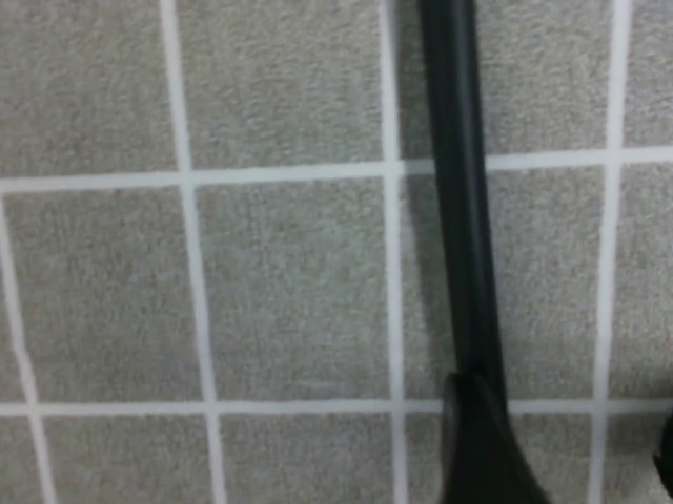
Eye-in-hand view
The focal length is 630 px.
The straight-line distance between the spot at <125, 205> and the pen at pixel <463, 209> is 63 mm.
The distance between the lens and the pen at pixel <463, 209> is 107 mm.
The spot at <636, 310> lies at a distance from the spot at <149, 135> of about 94 mm.
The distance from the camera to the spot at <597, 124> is 108 mm.
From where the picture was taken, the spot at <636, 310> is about 115 mm away.
